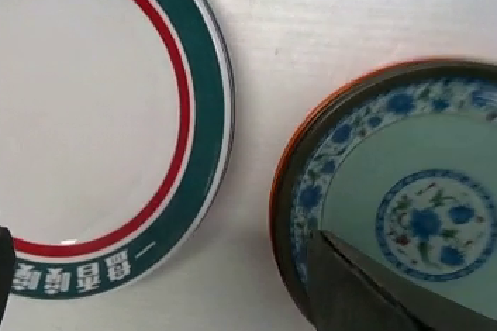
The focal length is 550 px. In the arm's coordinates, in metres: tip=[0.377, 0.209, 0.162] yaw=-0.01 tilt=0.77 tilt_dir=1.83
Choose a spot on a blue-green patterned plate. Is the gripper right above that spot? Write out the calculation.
Blue-green patterned plate: at (461, 172)
Going straight down, the gripper lands at: (239, 172)
Error right in the picture ~ 0.103 m
Error up in the picture ~ 0.006 m
Picture right, in the arm's axes = (cos(yaw), sin(yaw)) = (cos(-0.01), sin(-0.01)) = (1.000, -0.010)
Picture up, in the arm's axes = (-sin(yaw), cos(yaw)) = (0.010, 1.000)
Move = error right * picture right + error up * picture up = 0.103 * (1.000, -0.010) + 0.006 * (0.010, 1.000) = (0.103, 0.005) m
Goal = tip + move = (0.377, 0.209) + (0.103, 0.005) = (0.480, 0.214) m
Length of the move = sqrt(0.103**2 + 0.005**2) = 0.103 m
Lined up (within 0.02 m)? 0.103 >= 0.02, so no
